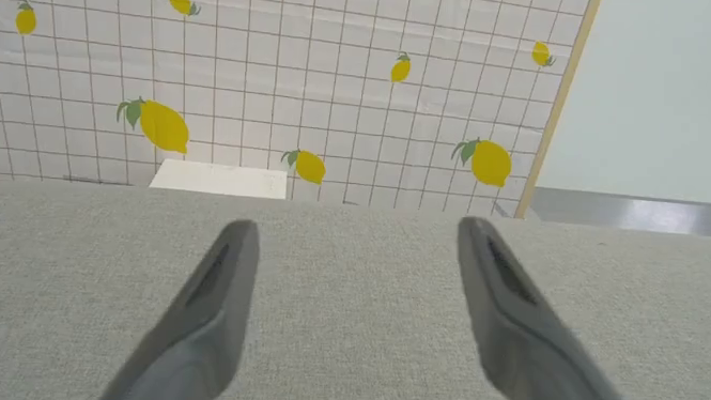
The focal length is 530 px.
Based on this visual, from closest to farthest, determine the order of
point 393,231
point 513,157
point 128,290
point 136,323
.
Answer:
1. point 136,323
2. point 128,290
3. point 393,231
4. point 513,157

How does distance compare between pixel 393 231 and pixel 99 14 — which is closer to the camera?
pixel 393 231

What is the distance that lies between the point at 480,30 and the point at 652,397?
69.8 centimetres

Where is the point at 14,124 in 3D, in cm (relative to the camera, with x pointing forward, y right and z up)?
(86.3, -58.5, 13.0)

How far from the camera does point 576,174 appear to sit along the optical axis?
1.212m

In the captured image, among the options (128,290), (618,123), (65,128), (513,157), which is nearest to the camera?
(128,290)

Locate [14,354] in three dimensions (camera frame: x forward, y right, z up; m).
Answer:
(0.248, -0.169, -0.076)

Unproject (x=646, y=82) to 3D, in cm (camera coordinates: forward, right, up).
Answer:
(111.5, 61.6, 25.0)

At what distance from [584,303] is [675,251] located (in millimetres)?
168

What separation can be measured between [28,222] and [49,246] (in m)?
0.041

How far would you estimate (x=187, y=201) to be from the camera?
416 mm

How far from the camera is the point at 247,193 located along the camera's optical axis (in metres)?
0.865

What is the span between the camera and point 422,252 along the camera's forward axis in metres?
0.386

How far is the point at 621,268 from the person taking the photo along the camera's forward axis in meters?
0.410

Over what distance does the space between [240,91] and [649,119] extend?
89.1 centimetres

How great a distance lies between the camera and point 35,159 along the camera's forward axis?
2.952 ft

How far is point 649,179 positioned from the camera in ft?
4.068

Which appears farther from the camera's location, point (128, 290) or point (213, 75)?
point (213, 75)

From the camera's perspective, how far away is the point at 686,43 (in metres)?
1.081

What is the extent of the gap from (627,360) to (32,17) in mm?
894

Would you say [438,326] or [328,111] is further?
[328,111]

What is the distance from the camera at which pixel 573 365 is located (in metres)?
0.076

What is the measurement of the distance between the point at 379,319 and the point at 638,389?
147 millimetres
